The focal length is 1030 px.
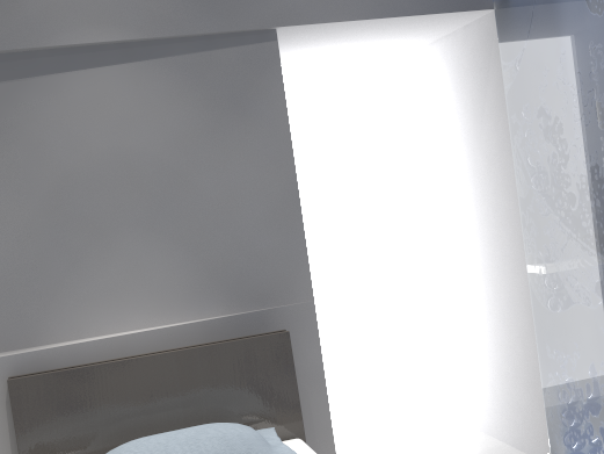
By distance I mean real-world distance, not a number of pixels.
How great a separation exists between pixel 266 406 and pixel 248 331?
34 centimetres

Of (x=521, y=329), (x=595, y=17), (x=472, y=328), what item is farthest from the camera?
(x=472, y=328)

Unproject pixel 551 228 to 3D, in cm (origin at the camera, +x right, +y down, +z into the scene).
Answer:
(100, 0, 407)

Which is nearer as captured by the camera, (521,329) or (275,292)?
(275,292)

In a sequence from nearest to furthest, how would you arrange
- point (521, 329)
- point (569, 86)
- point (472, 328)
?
point (569, 86)
point (521, 329)
point (472, 328)

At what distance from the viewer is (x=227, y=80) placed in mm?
4110

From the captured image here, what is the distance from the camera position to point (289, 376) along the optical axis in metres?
3.93

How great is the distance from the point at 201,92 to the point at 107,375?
1.15 meters

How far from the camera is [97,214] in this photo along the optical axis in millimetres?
4003

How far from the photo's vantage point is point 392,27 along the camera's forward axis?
450 centimetres

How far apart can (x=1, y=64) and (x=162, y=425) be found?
147 centimetres

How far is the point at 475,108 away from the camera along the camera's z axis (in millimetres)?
4725

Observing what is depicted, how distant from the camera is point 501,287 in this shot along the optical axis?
15.5ft

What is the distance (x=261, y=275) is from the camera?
414cm

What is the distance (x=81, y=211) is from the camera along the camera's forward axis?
13.1ft

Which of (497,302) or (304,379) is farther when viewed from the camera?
(497,302)

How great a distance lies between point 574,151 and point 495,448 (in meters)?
1.72

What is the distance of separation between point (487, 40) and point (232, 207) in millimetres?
1370

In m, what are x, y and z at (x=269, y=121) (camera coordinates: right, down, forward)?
(-0.13, -0.42, 4.14)

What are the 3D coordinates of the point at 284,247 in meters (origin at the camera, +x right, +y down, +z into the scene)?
(-0.07, 0.08, 4.15)

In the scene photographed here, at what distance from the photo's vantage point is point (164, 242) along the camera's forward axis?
4054 mm

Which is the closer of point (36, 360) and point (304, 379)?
point (36, 360)

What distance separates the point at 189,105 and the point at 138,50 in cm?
28
